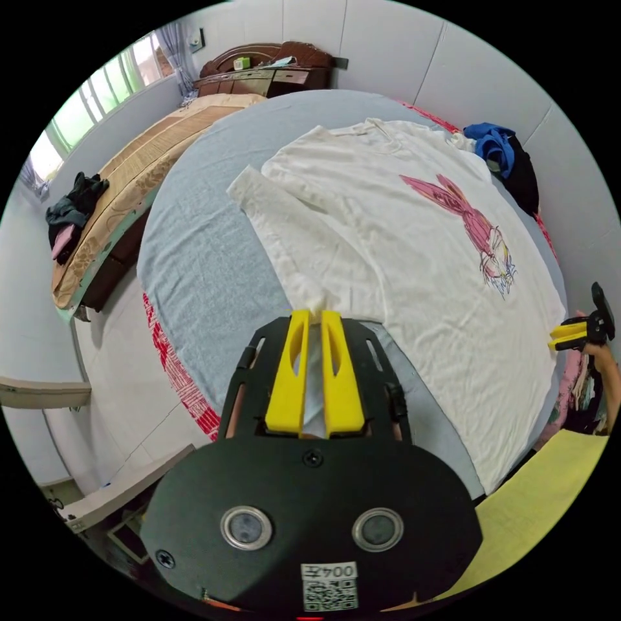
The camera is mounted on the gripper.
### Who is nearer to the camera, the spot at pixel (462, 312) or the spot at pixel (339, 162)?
spot at pixel (462, 312)

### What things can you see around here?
There is a white T-shirt with a pink rabbit print, two beds, some dark and blue clothes, a curtained window, and grippers with yellow tips.

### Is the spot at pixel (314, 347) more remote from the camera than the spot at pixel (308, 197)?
No.

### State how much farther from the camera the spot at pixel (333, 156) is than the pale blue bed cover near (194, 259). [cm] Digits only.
4.7

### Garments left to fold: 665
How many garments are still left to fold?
665 garments

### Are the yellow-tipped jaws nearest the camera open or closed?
Slightly open

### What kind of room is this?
It looks like a bedroom with pale walls and a light tiled floor.

